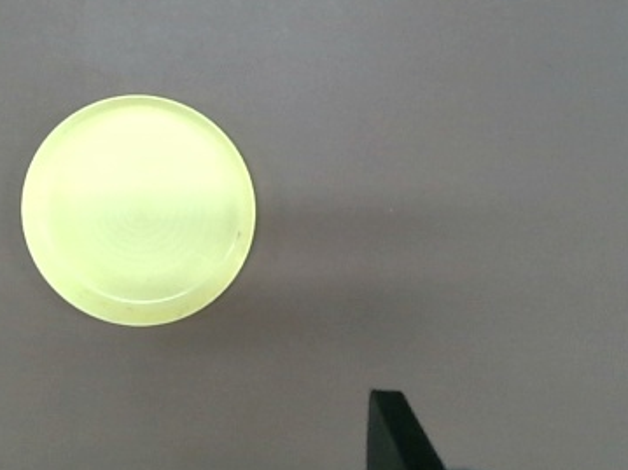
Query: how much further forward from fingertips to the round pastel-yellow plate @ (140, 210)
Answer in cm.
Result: Close to 38.8cm.
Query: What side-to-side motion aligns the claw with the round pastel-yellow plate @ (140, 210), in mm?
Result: It's 50mm left.
